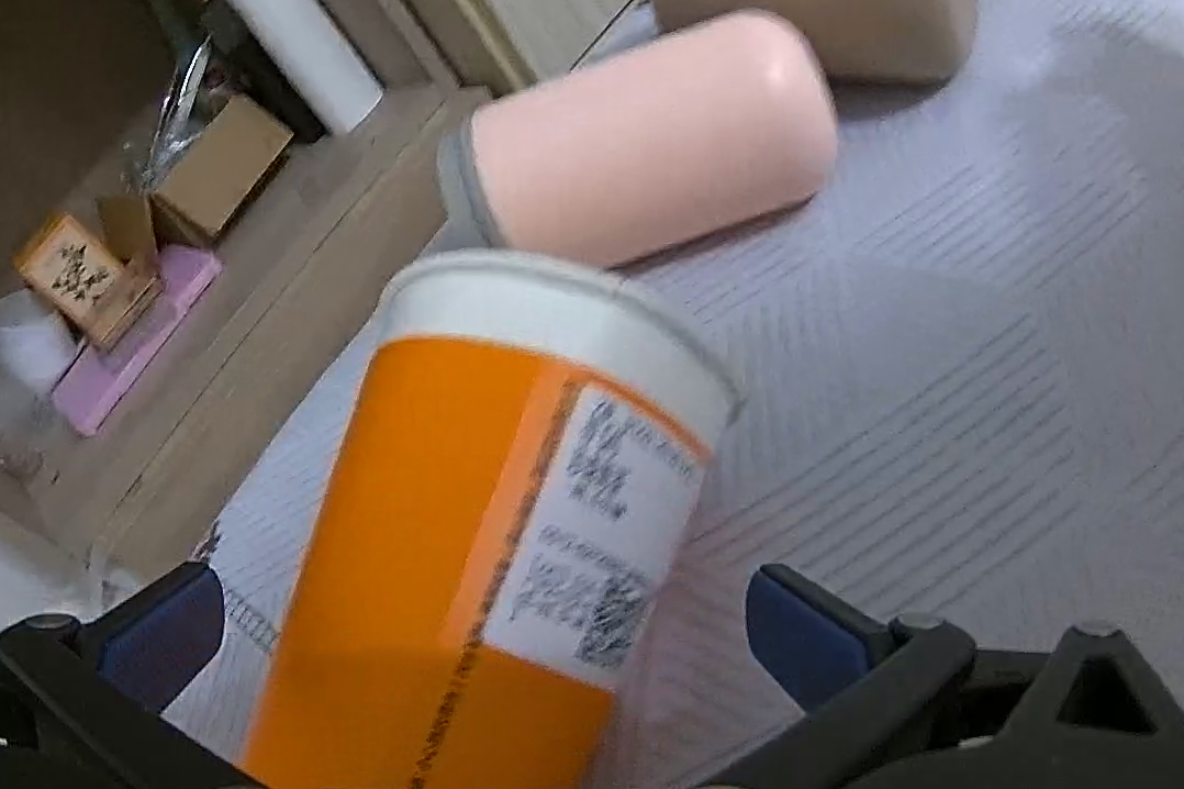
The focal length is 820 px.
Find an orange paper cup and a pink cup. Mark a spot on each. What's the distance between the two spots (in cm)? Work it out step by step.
Orange paper cup: pixel (542, 418), depth ≈ 14.0 cm
Pink cup: pixel (706, 130), depth ≈ 20.8 cm
Gap in the image plane ≈ 9.0 cm
Depth gap = 20.8 − 14.0 = 6.8 cm
Straight-line distance = √(gap in the image plane² + depth gap²) = √(9.0² + 6.8²) = 11.3 cm
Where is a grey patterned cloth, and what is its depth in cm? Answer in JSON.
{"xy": [1042, 353], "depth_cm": 16.2}
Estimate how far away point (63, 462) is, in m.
0.57
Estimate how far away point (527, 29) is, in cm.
58.7
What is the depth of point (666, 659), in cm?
17.0
